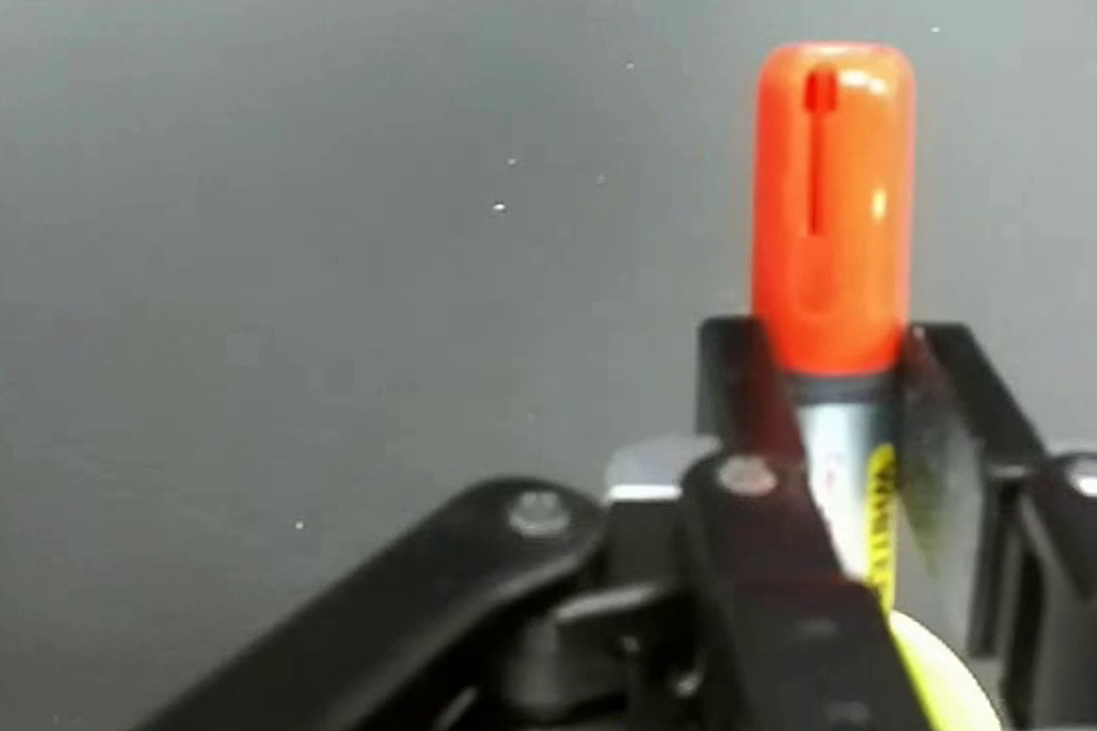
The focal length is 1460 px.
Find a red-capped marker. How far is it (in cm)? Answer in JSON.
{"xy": [837, 88], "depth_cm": 16.4}
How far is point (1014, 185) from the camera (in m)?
0.399
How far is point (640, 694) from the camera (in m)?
0.122
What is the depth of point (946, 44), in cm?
40.3
